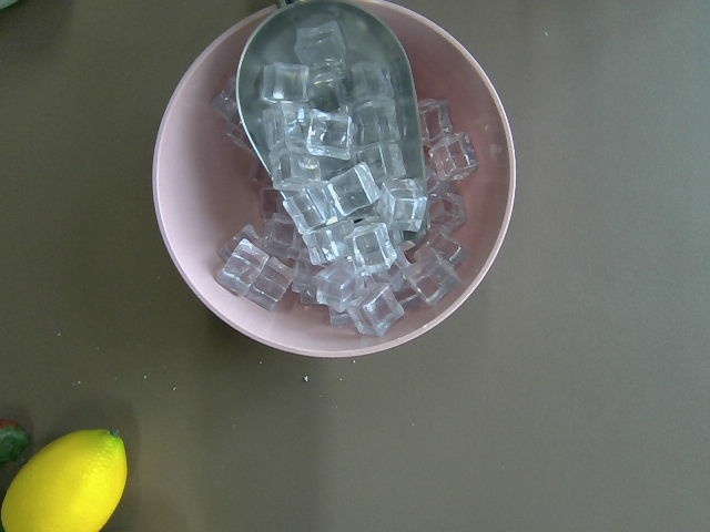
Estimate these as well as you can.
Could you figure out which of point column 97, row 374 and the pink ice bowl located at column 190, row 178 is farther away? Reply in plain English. Point column 97, row 374.
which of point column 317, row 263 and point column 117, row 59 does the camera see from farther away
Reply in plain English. Point column 117, row 59 sits farther back.
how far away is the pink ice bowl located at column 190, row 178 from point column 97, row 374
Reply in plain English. They're about 18.0 centimeters apart.
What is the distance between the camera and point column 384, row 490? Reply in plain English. 37.1 centimeters or so.
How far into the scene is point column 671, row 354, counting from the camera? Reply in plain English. Approximately 36.3 centimeters.
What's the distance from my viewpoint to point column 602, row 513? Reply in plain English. It's roughly 36.3 centimeters from the lens.
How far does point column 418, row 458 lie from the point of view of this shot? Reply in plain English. 37.1 centimeters, roughly.
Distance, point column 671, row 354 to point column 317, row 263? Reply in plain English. Somewhere around 26.2 centimeters.
